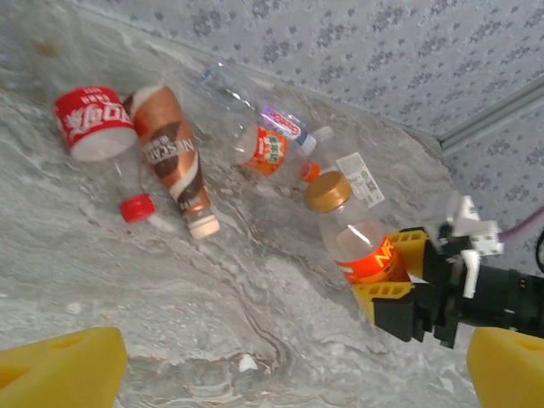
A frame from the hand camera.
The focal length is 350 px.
Relative to my fingers, the orange NFC bottle is on my right.
Moving straight along its axis, the tool tip reaches the level of the red cap located at [138, 208] after 0.23 meters.
Compared with the fingertips, the red cap located at [138, 208] sits off to the side by 0.15 meters left.
